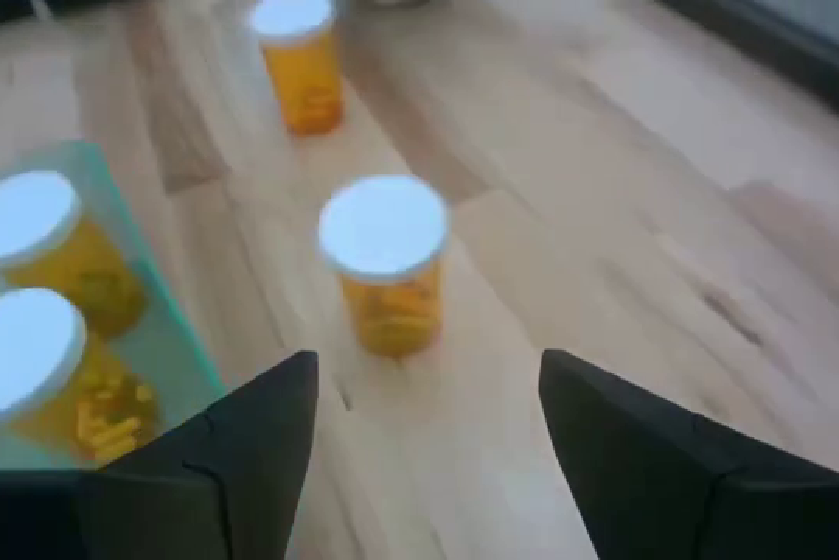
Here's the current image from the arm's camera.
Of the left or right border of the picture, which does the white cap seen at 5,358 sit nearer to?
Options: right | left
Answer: left
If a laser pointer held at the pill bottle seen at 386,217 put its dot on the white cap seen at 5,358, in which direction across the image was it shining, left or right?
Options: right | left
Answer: left
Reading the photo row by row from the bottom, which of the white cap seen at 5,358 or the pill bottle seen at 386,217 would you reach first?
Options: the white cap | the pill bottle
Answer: the white cap
